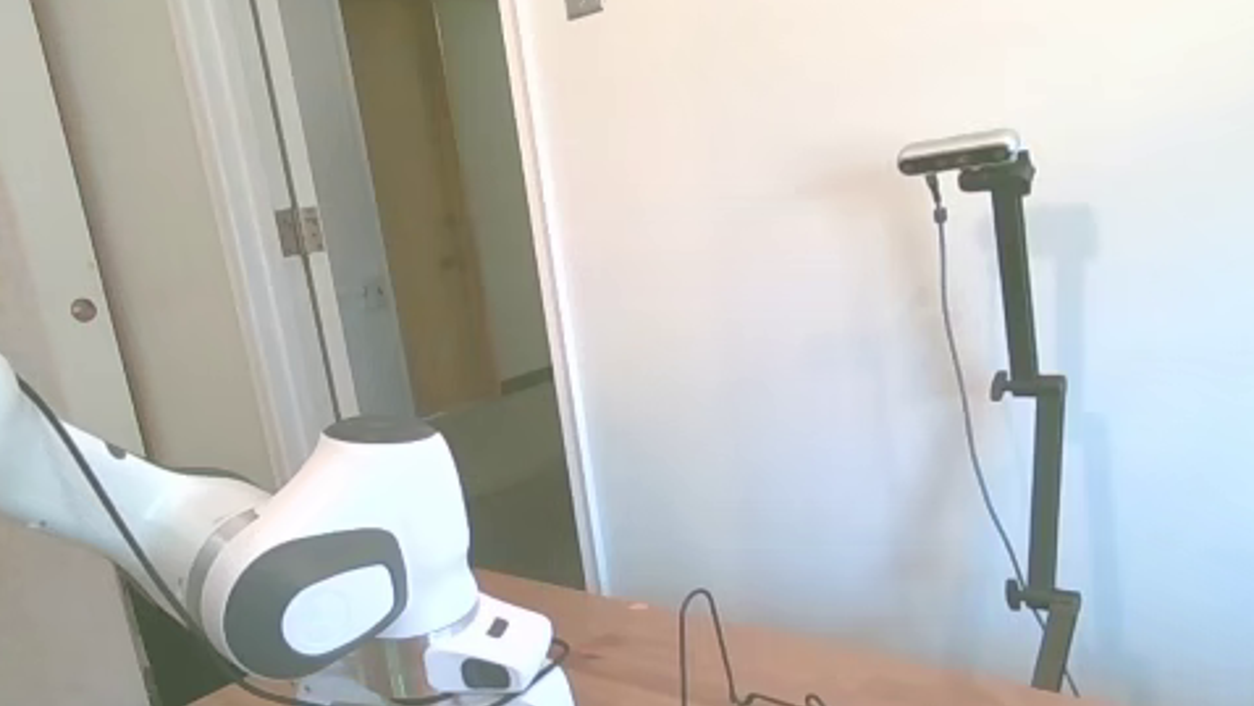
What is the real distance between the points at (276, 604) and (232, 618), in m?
0.025
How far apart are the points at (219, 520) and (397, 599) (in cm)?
11.4
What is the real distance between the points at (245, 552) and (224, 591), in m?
0.024
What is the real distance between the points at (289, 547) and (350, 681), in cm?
16.9
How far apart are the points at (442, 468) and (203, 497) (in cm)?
14.8
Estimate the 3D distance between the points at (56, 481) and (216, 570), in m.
0.103
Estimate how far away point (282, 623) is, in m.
0.565
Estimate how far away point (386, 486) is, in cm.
61.2
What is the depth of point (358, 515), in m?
0.603
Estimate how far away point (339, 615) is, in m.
0.586
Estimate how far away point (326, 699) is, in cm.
71.6
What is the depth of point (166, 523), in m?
0.626
